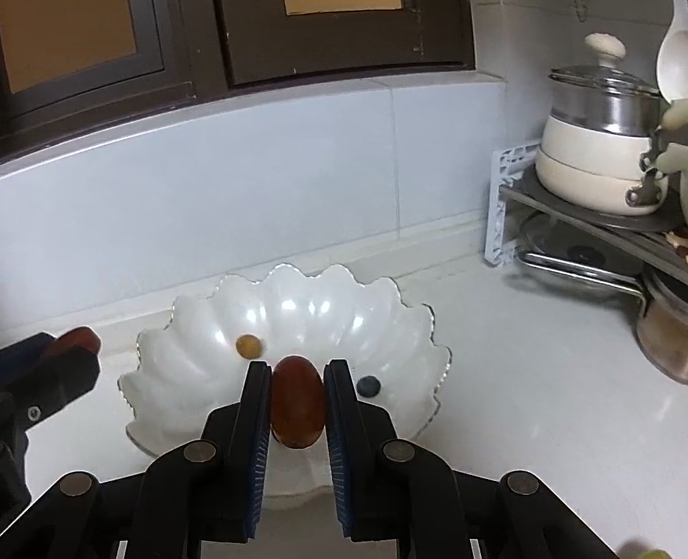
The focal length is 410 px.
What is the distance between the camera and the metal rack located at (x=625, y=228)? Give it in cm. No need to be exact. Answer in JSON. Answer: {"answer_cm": 35}
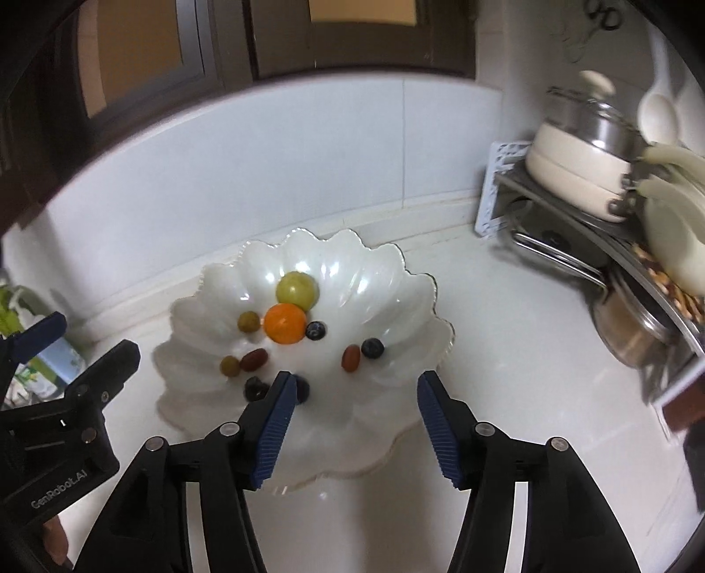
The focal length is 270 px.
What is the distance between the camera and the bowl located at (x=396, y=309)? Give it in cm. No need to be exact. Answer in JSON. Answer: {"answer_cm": 28}
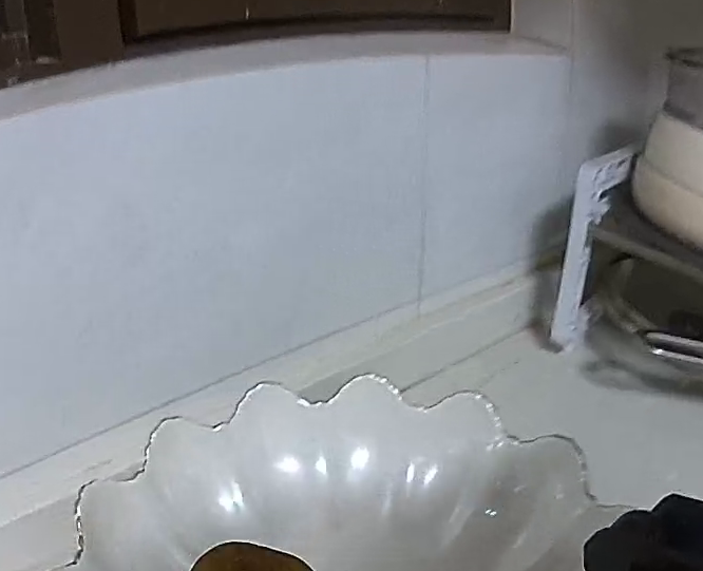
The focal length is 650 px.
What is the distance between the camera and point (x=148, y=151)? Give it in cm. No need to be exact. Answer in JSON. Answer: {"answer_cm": 31}
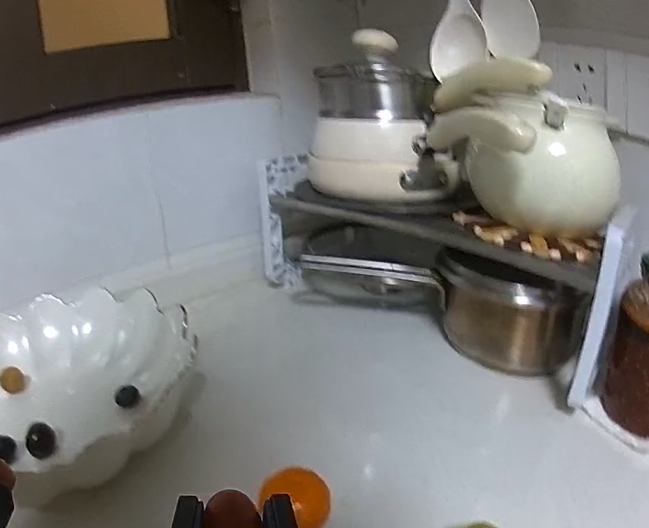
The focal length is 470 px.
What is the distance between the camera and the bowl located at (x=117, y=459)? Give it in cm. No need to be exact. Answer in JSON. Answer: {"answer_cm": 25}
